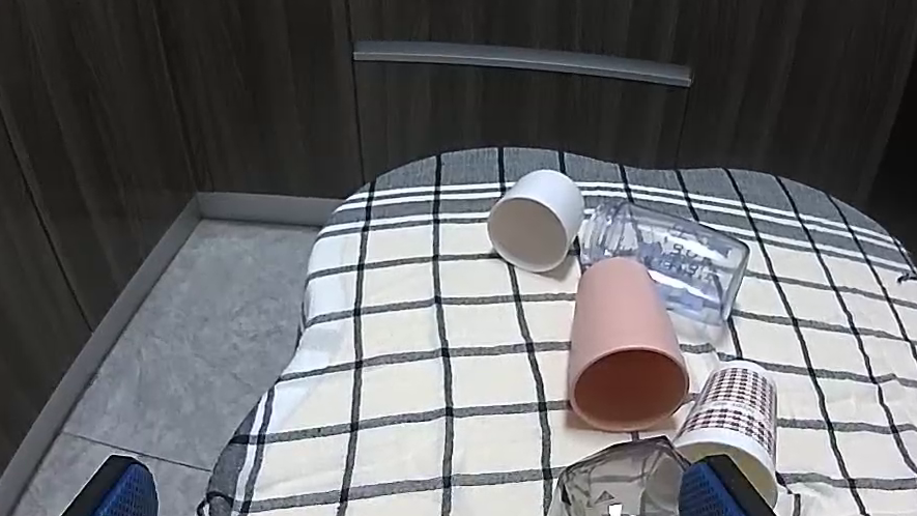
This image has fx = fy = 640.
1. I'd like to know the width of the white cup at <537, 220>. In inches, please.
3.3 in
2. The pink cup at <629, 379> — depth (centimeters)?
39.8 cm
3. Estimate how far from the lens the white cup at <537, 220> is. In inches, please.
19.3 in
